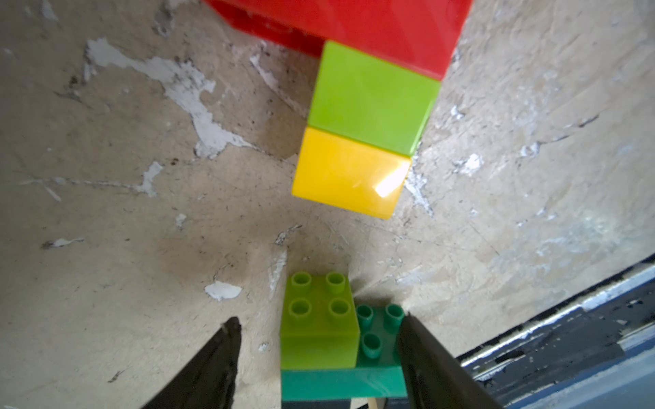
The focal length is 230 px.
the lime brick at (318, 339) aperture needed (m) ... 0.03
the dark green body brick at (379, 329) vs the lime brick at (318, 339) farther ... dark green body brick
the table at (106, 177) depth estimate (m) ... 0.09
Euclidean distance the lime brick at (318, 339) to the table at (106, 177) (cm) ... 11
